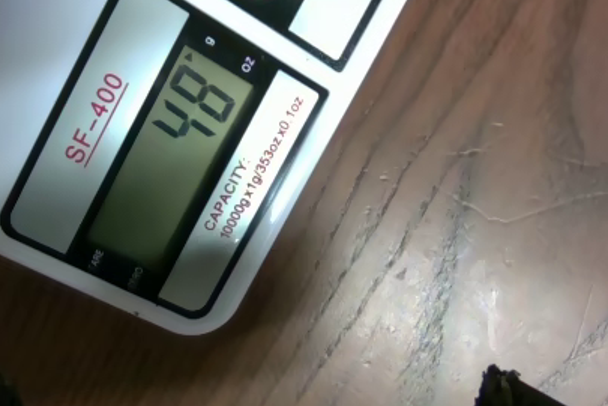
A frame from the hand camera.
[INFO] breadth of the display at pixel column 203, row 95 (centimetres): 1.9
